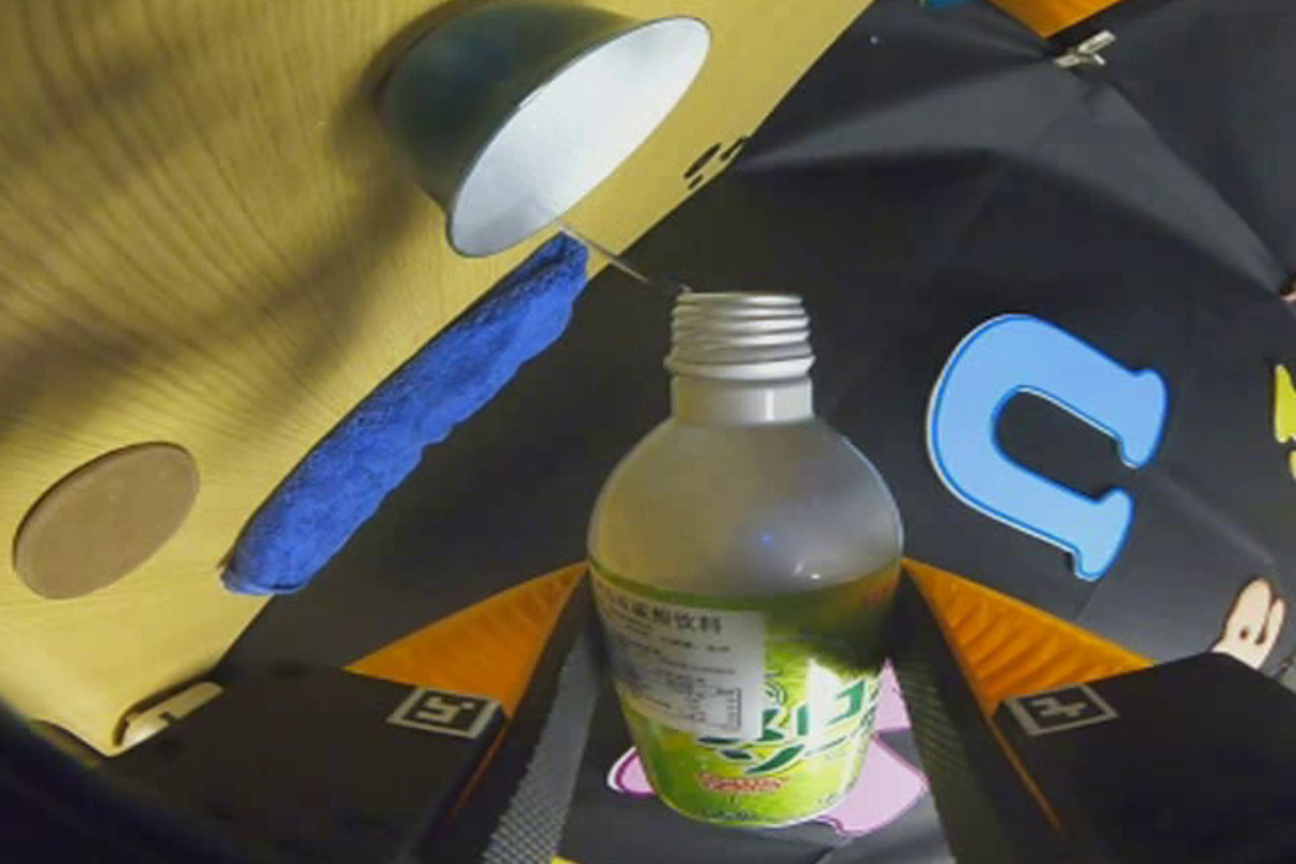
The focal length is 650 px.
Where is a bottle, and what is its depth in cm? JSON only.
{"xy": [746, 513], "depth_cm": 11.0}
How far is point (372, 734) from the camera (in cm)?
6.5
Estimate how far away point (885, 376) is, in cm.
64.3
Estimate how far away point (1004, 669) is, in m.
0.093
